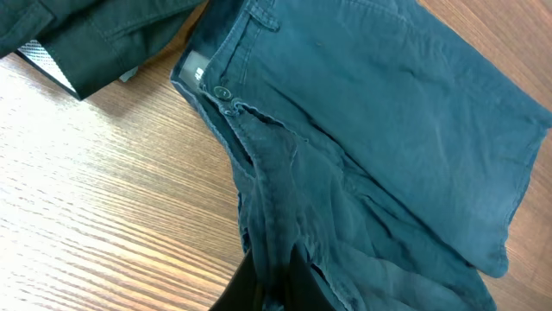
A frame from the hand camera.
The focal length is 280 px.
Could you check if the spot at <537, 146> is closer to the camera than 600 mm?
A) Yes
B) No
A) Yes

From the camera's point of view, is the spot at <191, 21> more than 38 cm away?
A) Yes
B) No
B) No

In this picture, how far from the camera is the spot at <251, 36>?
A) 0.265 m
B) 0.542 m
A) 0.265 m

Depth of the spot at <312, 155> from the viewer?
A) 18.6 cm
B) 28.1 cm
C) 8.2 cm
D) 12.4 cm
B) 28.1 cm

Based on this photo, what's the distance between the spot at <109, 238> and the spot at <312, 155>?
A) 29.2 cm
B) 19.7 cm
B) 19.7 cm

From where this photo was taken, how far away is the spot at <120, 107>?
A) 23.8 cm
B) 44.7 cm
A) 23.8 cm

